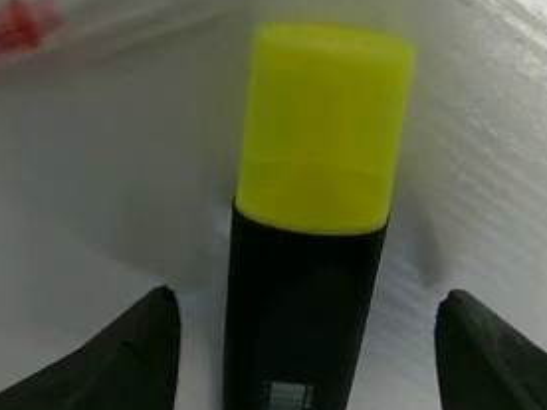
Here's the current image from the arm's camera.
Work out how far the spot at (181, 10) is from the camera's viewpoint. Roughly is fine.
Approximately 13 cm.
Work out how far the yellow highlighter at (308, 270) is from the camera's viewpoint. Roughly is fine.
Approximately 14 cm.
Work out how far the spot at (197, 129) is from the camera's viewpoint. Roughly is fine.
Approximately 14 cm.
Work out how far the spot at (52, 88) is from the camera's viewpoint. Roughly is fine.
Approximately 14 cm.
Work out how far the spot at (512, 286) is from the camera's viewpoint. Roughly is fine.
Approximately 15 cm.
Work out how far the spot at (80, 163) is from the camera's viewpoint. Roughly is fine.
Approximately 15 cm.
